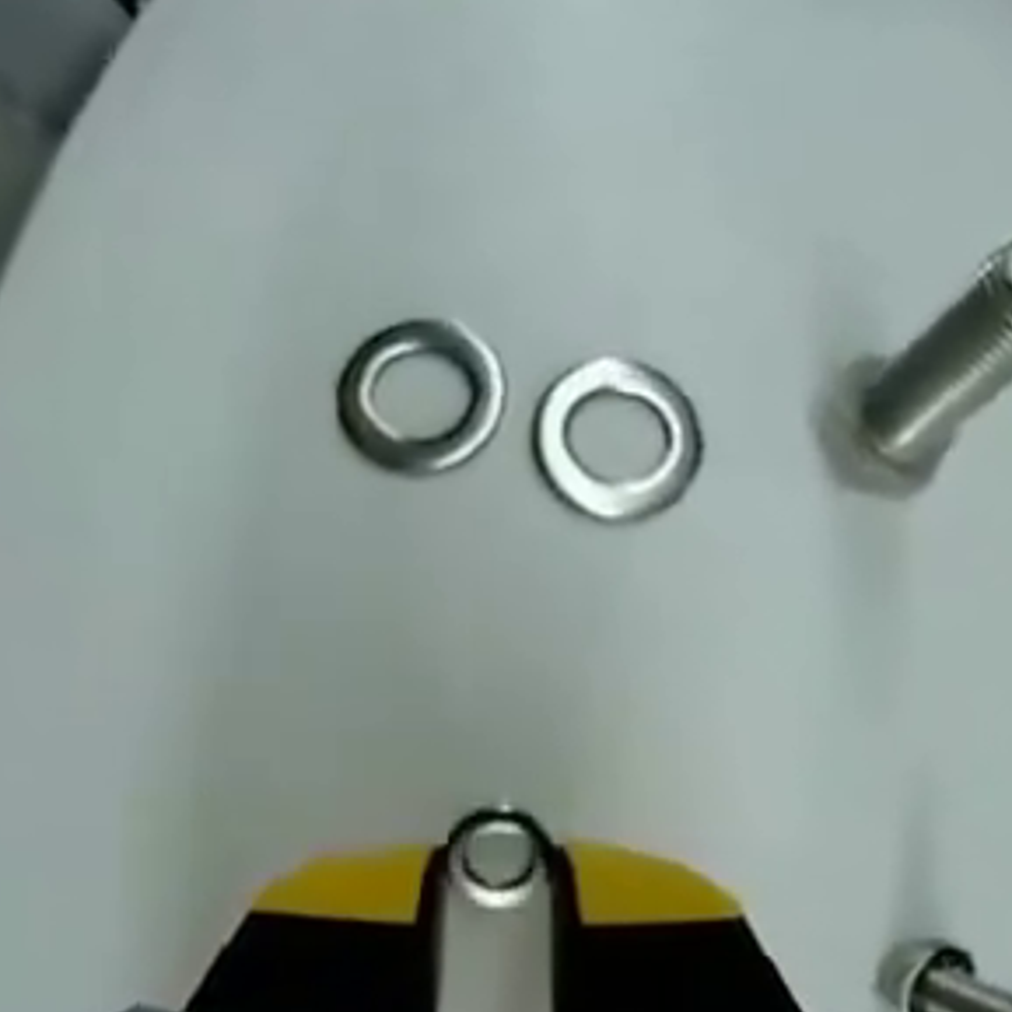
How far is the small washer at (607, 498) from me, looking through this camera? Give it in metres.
Close to 0.145 m.
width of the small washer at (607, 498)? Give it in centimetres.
About 3.4 cm, judging by the image.
